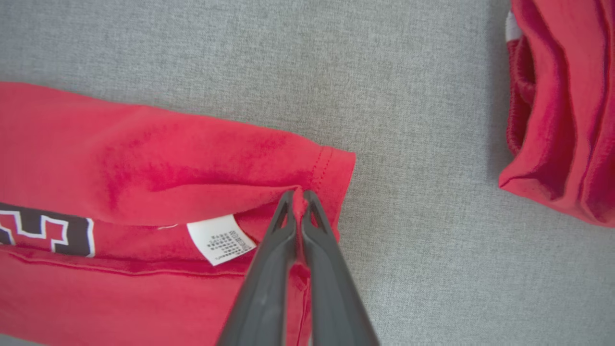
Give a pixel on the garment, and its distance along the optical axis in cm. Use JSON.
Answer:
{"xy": [144, 158], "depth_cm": 11.8}

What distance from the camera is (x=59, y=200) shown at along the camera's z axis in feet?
0.387

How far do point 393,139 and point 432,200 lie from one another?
4.3 centimetres

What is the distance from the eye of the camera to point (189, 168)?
0.394ft

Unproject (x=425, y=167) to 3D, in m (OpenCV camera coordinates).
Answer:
(0.070, -0.002, 0.139)

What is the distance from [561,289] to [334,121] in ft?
0.633

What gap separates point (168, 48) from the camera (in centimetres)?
13.2

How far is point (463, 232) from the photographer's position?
0.143 metres

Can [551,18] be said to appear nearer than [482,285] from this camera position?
Yes

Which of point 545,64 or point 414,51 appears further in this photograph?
point 414,51

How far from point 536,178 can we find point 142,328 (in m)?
0.241

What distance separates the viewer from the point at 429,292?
14.7 cm

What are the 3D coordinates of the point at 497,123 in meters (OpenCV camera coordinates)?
(0.115, -0.029, 0.141)

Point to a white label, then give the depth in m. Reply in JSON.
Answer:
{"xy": [220, 244], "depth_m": 0.124}

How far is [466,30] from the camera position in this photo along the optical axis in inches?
5.47

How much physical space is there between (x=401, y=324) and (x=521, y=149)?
0.403 feet

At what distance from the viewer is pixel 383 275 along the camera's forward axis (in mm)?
144

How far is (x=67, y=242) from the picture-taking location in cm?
13.3
